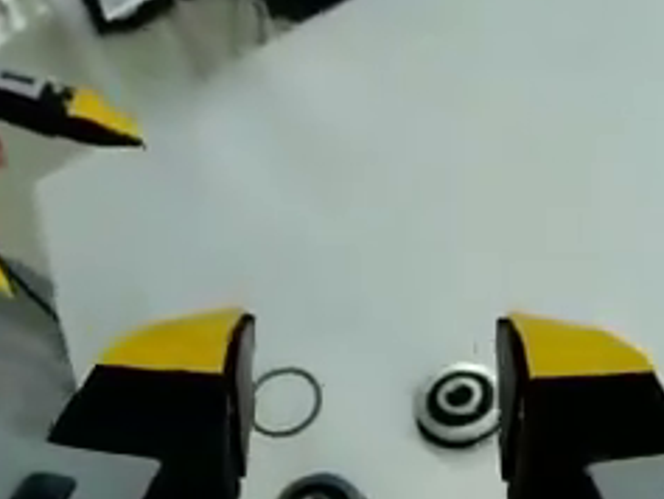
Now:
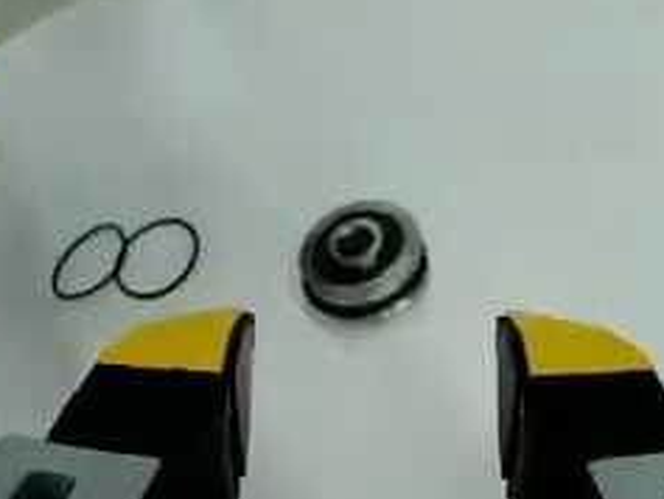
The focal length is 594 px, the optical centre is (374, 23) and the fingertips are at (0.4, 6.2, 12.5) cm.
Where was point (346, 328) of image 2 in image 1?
[452, 455]
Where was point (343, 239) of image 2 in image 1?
[450, 393]
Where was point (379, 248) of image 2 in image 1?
[478, 400]
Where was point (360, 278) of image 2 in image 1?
[464, 422]
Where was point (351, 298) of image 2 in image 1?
[457, 435]
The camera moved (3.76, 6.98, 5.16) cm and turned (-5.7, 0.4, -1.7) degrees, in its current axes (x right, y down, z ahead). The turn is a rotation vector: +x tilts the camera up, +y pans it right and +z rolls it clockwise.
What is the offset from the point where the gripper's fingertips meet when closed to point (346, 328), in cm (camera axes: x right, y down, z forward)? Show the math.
Match in image 1: (452, 455)
Lens distortion: too large to triangulate
Depth ~ 18.0 cm
Right of the camera ~ -0.9 cm
Down from the camera ~ 10.2 cm
From the fingertips = (right, down, depth) - fingertips = (-0.9, 10.2, 18.0) - (0.4, 6.2, 12.5) = (-1.3, 4.0, 5.5) cm
If I closed now, would that point be between the fingertips? no
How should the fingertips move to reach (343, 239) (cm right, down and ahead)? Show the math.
Match in image 1: (450, 393)
Lens distortion: too large to triangulate
Depth ~ 18.9 cm
Right of the camera ~ -1.0 cm
Down from the camera ~ 7.2 cm
From the fingertips = (right, down, depth) - fingertips = (-1.0, 7.2, 18.9) - (0.4, 6.2, 12.5) = (-1.4, 1.0, 6.4) cm
If I closed now, would that point be between the fingertips? no
